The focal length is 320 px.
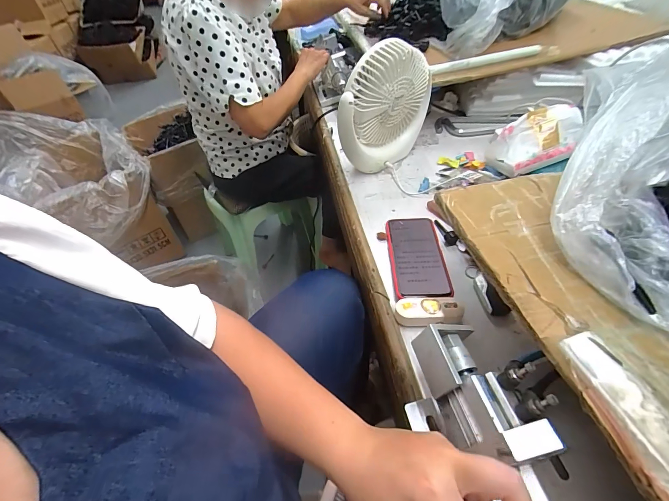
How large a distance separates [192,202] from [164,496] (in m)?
1.378

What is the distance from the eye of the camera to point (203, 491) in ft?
0.617

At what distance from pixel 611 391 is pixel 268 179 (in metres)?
0.883

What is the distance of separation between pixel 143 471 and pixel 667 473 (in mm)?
297

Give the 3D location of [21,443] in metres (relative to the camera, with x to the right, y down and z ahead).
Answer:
(-0.146, 0.090, 0.152)

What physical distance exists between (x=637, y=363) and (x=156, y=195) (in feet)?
4.708

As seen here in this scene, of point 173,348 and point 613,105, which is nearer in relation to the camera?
point 173,348

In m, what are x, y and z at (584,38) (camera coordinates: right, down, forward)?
(0.567, -0.483, 0.737)

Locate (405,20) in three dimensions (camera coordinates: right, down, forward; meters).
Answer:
(0.176, -0.572, 0.806)

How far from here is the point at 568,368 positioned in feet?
0.794

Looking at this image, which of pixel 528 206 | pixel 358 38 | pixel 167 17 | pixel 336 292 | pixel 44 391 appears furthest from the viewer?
pixel 358 38

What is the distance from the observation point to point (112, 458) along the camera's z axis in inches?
6.73

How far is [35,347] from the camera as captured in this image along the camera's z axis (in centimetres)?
16.7

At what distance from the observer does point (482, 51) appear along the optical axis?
2.257ft

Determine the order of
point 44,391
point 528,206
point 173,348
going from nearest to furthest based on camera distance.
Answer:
point 44,391 → point 173,348 → point 528,206

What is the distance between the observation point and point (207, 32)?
647 mm

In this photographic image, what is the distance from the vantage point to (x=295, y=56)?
3.914ft

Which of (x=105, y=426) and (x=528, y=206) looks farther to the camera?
(x=528, y=206)

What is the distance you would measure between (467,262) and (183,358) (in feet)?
1.330

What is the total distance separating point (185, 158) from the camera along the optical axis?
129.3 centimetres

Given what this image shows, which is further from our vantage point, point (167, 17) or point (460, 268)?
point (167, 17)

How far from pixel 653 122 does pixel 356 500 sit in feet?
1.328

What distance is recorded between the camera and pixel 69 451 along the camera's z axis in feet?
0.532
